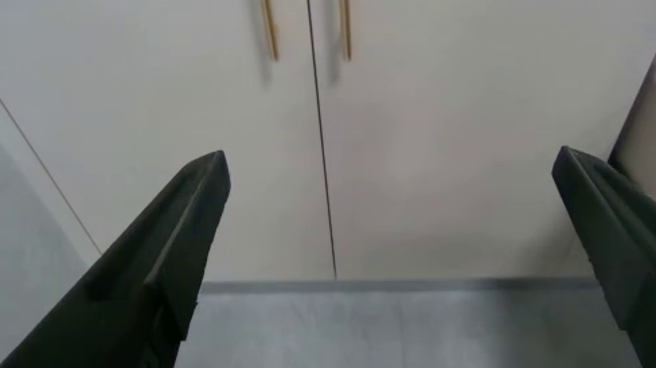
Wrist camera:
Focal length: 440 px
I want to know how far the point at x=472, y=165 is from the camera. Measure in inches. 19.7 in
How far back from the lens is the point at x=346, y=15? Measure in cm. 38.9 cm
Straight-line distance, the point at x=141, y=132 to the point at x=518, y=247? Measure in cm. 51.9 cm
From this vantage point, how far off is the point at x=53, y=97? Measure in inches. 19.0 in
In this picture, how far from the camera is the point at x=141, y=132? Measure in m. 0.500 m
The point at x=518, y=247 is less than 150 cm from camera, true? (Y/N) Y
